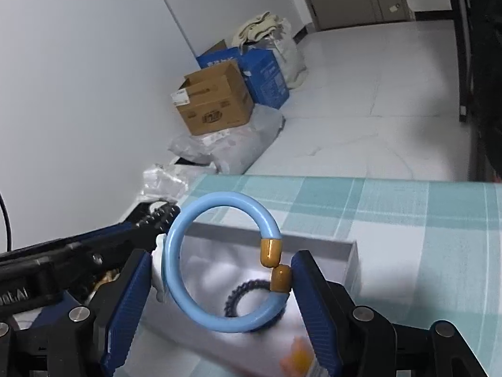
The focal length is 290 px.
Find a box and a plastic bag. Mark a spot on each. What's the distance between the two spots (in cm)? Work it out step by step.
Box: pixel (213, 101), depth: about 108.9 cm
Plastic bag: pixel (232, 148), depth: about 105.9 cm
Gap in the image plane: about 19.7 cm
Depth gap = 108.9 - 105.9 = 3.0 cm
Total distance = sqrt(gap in the image plane^2 + depth gap^2) = sqrt(19.7^2 + 3.0^2) = 19.9 cm
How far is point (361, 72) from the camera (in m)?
1.326
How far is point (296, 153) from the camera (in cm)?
106.5
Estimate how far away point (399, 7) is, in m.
1.612
